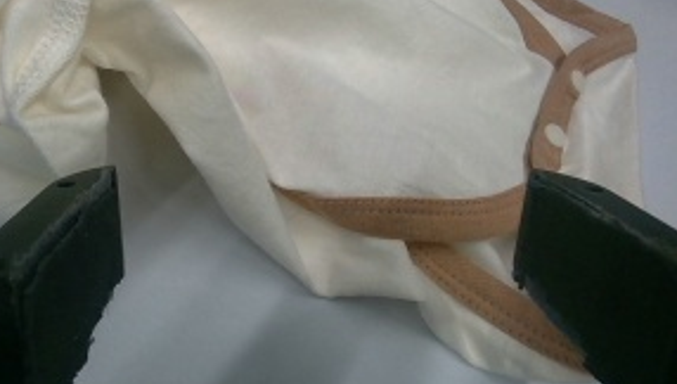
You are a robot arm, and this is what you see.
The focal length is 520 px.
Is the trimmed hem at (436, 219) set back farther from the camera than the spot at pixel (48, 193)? Yes.
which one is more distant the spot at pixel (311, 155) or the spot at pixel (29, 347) The spot at pixel (311, 155) lies farther out.
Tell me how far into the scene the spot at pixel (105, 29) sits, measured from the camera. Roughly 0.093 m.
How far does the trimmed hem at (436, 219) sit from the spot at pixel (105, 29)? Somewhere around 0.097 m.
